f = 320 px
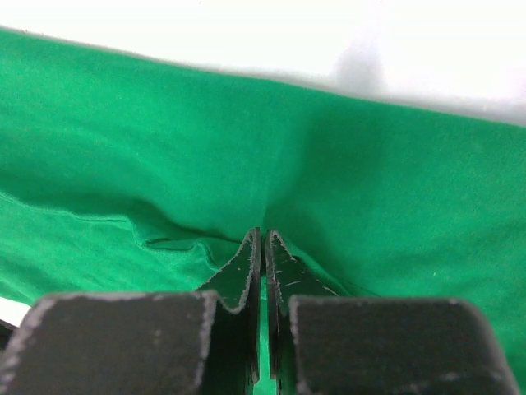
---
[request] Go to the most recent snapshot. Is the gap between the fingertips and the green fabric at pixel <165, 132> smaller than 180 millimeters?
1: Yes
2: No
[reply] 1
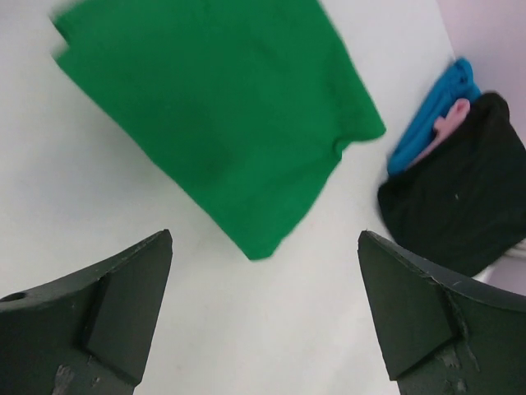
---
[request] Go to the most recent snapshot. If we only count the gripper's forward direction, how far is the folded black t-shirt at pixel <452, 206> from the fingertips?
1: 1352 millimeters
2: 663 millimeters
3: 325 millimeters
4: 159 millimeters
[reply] 4
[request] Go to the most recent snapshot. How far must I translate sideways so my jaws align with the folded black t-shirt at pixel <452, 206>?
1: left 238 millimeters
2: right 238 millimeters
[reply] 2
